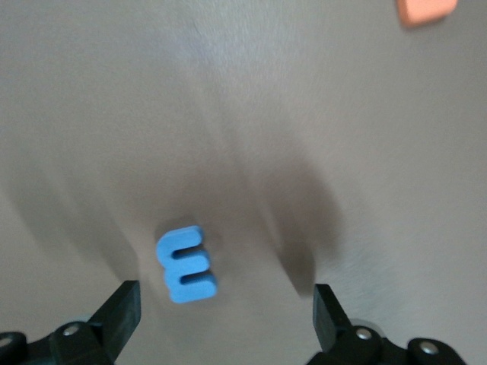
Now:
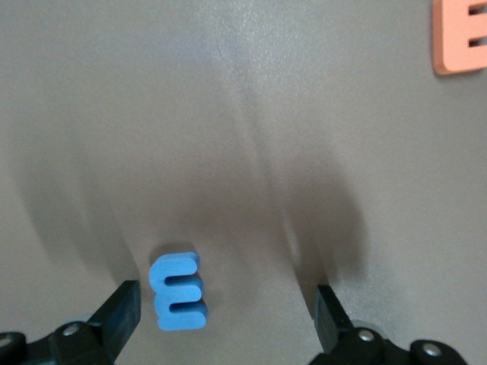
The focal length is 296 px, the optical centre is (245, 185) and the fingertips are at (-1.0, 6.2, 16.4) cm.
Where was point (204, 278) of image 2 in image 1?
[209, 248]
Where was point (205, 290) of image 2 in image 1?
[211, 260]
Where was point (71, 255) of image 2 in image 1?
[67, 247]
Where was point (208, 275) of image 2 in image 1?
[212, 245]
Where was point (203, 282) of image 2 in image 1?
[209, 252]
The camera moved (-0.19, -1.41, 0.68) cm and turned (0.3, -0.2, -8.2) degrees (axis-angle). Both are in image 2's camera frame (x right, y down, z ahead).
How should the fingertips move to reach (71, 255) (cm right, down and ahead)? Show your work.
Same point in image 1: (67, 247)
Lens distortion: small
Without the rotation = (67, 247) rotated by (-0.3, 0.2, 8.2) degrees = (61, 223)
Shift in y = 223 - 255 = -32 px
Pixels from centre = 223 - 185 = 38 px
Depth = (focal length * move down - pixels from centre * move ahead) / shift = (296 * (-1.41) - 38 * 0.68) / (-32) = (-417.36 - 25.84) / (-32) = -443.2 / (-32) = 13.8 cm
Right of the camera = (x - centre x) * depth / focal length = (71 - 245) * 13.8 / 296 = -8.1 cm
Down from the camera = (y - centre y) * depth / focal length = (255 - 185) * 13.8 / 296 = 3.3 cm
From the fingertips = (right, down, depth) - fingertips = (-8.1, 3.3, 13.8) - (-1.0, 6.2, 16.4) = (-7.1, -2.9, -2.6) cm
Between the fingers? no
